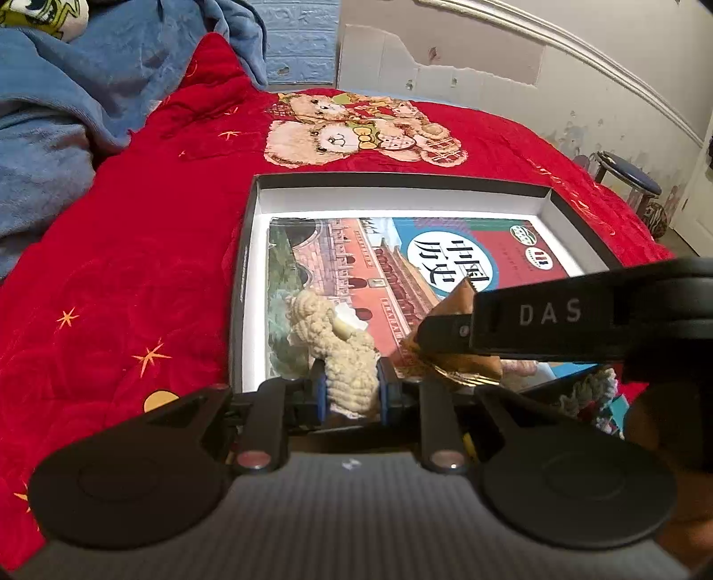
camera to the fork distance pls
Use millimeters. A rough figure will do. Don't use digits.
Fork not found.
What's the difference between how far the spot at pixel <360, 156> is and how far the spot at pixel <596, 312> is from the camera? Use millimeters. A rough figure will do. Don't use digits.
Three hundred thirty-six millimetres.
